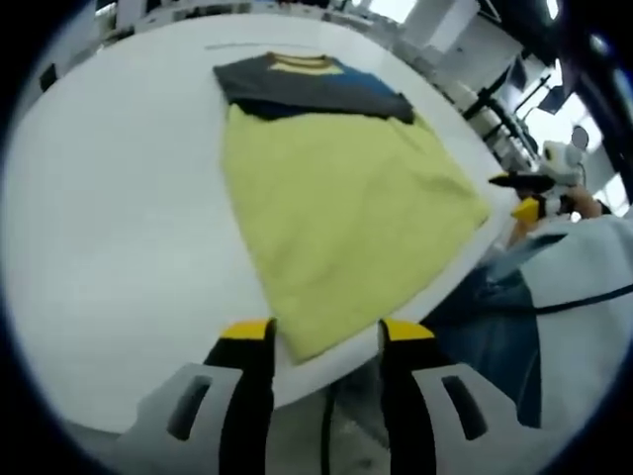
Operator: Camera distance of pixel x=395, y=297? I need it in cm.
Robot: 16.3 centimeters
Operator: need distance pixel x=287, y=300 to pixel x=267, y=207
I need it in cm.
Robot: 7.2 centimeters
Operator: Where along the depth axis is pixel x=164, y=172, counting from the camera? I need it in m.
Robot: 0.141 meters
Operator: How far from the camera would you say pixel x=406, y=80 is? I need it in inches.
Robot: 18.3 inches
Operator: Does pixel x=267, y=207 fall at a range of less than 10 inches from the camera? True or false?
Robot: true
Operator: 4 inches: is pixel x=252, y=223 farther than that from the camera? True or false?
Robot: true
